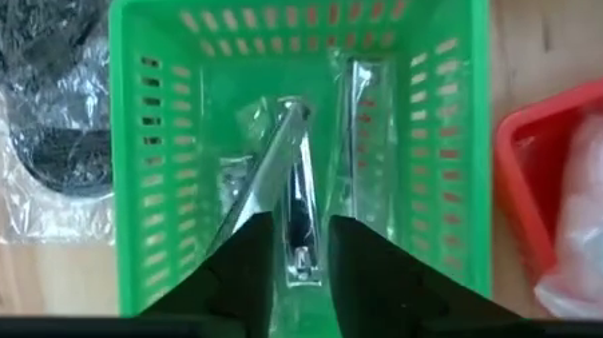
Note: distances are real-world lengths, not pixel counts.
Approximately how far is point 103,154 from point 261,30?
0.285ft

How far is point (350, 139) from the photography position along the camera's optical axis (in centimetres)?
17.5

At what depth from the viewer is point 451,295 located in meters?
0.07

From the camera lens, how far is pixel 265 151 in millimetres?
179

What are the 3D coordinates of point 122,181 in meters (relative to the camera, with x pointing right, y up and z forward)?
(-0.057, -0.004, 0.134)

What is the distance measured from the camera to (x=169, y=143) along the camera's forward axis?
0.16m

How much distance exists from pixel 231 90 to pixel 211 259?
0.12m

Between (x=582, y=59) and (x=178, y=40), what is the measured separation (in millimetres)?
159

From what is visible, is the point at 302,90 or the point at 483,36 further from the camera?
the point at 302,90

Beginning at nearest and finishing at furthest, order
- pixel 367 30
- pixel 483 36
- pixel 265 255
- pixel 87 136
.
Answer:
pixel 265 255 → pixel 483 36 → pixel 367 30 → pixel 87 136

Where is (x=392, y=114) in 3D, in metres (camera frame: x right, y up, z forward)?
(0.036, 0.022, 0.179)

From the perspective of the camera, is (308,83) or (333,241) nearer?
(333,241)

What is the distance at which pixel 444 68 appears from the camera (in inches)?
5.69

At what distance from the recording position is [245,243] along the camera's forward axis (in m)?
0.09

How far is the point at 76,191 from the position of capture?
0.607 feet

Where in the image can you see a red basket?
(527,179)

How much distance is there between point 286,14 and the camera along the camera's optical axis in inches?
5.61

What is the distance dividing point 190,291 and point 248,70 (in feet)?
0.43
